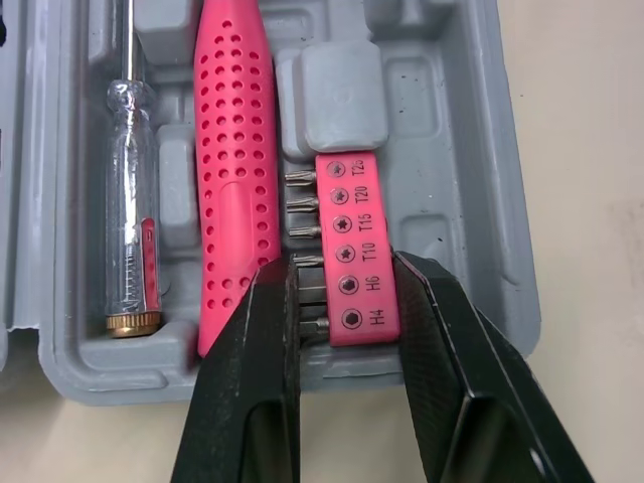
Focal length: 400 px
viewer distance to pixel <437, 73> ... 11.1 cm.
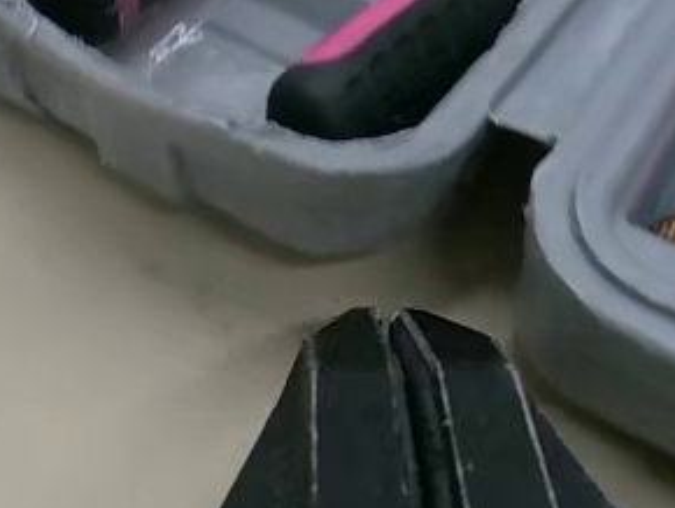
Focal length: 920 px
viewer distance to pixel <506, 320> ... 10.8 cm.
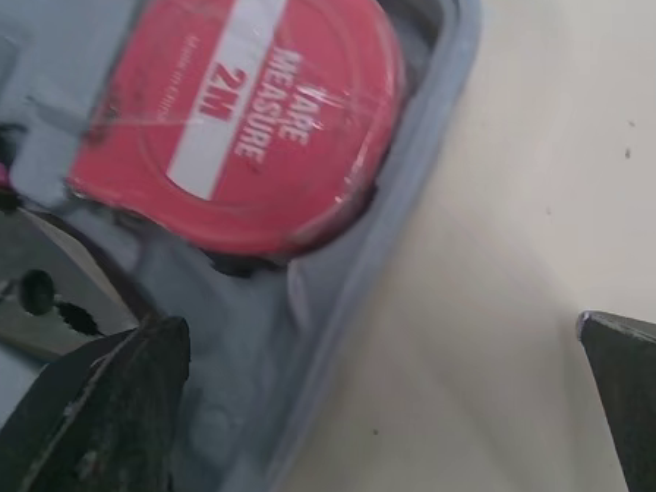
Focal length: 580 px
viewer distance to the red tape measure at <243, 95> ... 9.4 cm.
